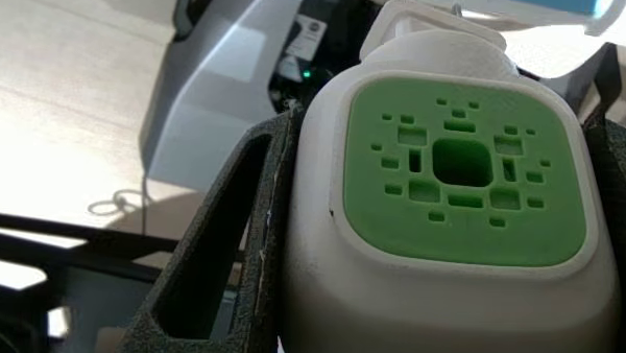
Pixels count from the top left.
Input: distance from camera to point 547,242? [millimetres] Answer in JSON.
Output: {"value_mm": 98}
Input: closer one? point 188,128 / point 66,324
Answer in JSON.
Output: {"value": "point 66,324"}
Input: am i right that point 144,191 is further from camera than point 343,158
Answer in JSON.
Output: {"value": true}
Input: Give me the depth of point 417,192. [millimetres] Answer in JSON.
Output: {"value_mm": 105}
Input: Tell me how far into the scene point 379,138 sits, measured from the camera. [millimetres] Answer in JSON.
Output: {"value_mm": 109}
Input: If you stretched a string from point 547,242 straight to point 379,138, how long would it be? [millimetres] Answer in JSON.
Output: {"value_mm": 31}
